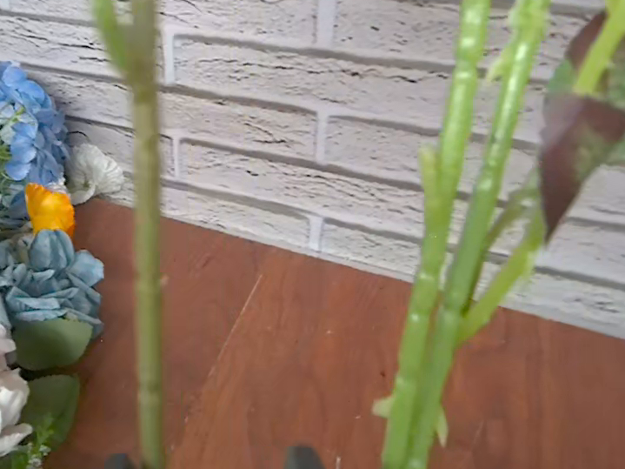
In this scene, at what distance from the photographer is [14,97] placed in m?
0.463

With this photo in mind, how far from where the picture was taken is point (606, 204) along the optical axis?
1.490 feet

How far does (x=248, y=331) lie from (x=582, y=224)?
0.829ft

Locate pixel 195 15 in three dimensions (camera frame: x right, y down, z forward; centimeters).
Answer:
(-9.6, -16.6, 44.8)

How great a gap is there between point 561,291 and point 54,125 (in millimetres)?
433

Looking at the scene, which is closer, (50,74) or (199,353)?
(199,353)

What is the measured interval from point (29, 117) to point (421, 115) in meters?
0.319

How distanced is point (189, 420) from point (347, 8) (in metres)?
0.285

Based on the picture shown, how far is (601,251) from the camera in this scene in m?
0.474

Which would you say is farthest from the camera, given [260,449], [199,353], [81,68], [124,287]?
[81,68]

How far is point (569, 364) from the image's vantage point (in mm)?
447

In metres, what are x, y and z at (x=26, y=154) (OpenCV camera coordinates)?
(-0.236, -0.061, 0.447)

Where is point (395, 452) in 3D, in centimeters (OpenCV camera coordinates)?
(1.3, 3.4, 11.0)

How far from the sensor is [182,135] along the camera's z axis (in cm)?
51.6

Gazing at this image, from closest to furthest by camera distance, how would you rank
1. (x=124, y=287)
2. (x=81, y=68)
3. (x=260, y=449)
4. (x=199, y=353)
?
(x=260, y=449), (x=199, y=353), (x=124, y=287), (x=81, y=68)

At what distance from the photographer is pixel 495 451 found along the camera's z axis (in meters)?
0.395

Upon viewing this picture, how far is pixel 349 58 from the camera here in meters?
0.438

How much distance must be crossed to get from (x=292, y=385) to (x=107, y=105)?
291 mm

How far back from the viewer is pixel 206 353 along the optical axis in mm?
425

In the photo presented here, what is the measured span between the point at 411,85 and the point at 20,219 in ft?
1.112

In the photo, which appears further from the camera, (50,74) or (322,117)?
(50,74)

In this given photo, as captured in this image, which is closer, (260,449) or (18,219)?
(260,449)

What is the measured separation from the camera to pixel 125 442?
0.370m
